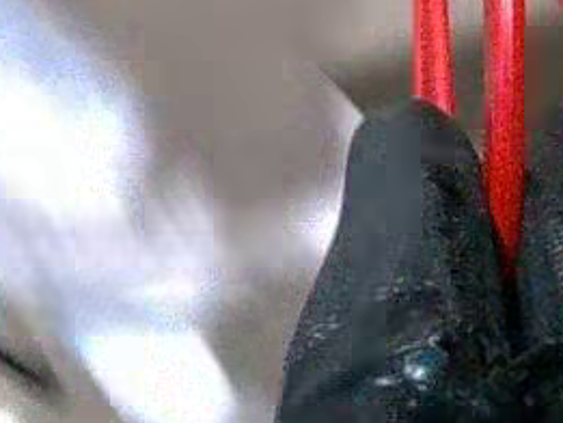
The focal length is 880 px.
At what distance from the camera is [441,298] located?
60 mm

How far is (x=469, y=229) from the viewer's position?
0.07m

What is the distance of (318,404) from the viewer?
6.2 cm

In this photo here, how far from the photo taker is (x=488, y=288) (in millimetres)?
64

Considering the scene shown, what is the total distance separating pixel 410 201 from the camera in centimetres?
6.9

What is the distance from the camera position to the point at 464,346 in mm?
59

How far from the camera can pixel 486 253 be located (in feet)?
0.22

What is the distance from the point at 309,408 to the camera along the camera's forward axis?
6.2cm
